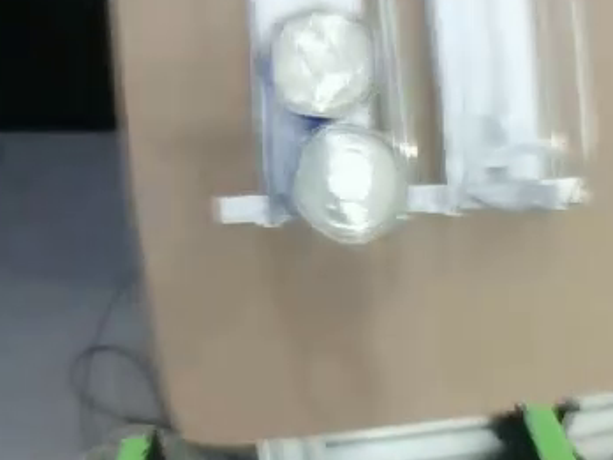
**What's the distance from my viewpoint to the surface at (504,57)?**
roughly 407 millimetres

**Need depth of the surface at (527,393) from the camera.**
roughly 437 millimetres

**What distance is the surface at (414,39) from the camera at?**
roughly 409 millimetres

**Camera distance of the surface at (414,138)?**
roughly 415 millimetres

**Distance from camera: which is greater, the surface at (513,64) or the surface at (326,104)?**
the surface at (513,64)

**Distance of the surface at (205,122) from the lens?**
roughly 412 millimetres

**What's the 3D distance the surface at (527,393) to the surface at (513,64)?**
roughly 236 millimetres

